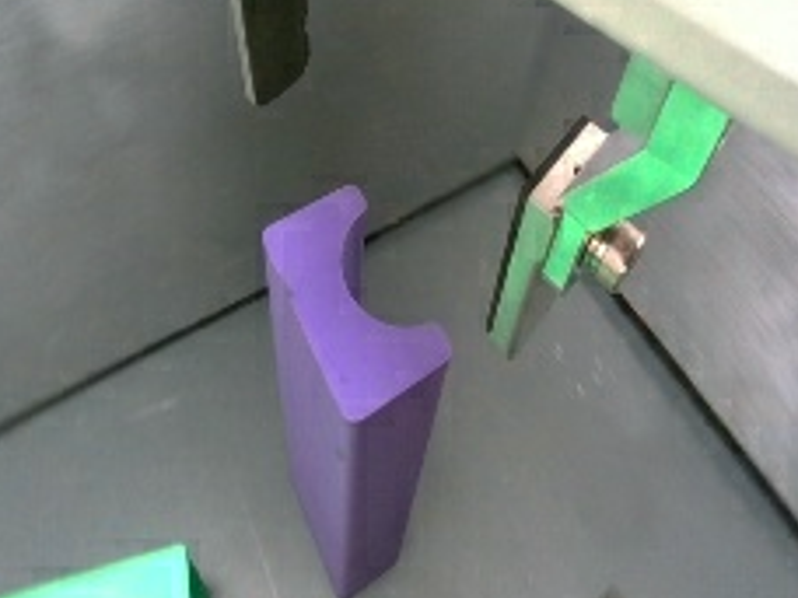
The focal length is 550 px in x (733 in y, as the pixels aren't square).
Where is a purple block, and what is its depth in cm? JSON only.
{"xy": [358, 393], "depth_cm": 15.0}
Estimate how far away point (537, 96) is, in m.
0.395
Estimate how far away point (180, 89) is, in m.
0.307
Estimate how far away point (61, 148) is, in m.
0.288
